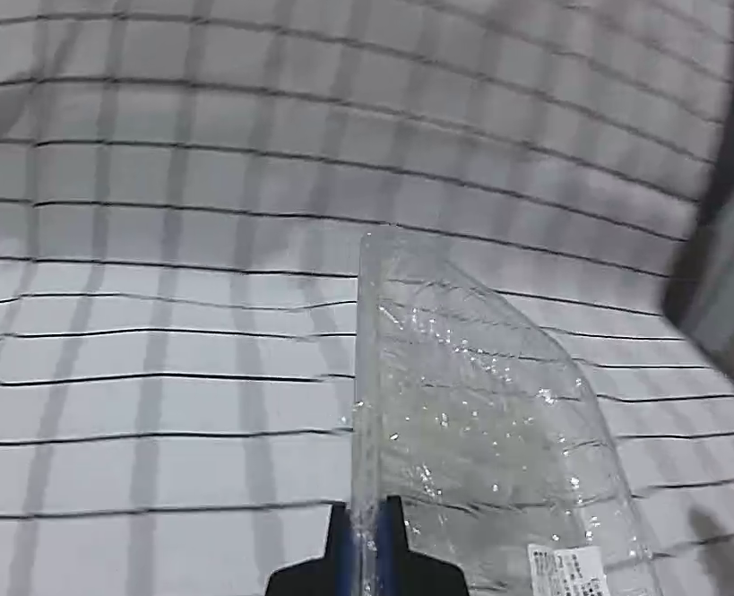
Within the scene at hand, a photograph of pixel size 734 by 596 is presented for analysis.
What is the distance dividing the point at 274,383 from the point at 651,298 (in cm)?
38.3

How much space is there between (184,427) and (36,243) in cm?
19.1

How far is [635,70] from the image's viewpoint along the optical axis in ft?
1.256

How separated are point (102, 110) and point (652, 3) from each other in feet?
1.370

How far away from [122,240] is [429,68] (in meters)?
0.231

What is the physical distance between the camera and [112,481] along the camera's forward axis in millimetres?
197

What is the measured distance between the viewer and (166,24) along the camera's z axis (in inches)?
11.33

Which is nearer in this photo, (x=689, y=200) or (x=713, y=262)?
(x=689, y=200)

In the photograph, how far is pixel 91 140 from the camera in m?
0.304

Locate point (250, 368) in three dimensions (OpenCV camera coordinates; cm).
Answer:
(-5.9, 3.5, 27.2)

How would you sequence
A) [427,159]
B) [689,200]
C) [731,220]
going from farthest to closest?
[731,220] → [689,200] → [427,159]

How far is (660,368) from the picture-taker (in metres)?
0.391

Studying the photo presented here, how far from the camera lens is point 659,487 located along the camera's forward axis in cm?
27.2

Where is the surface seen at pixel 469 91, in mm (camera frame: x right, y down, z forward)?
(70, -145, 362)

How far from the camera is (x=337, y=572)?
0.088m

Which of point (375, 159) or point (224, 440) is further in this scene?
point (375, 159)

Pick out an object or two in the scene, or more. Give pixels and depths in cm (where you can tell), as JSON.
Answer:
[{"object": "clear plastic wrapper", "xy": [481, 431]}, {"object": "white grid-pattern cloth", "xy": [185, 144], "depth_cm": 32.4}]

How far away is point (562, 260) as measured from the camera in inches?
17.33
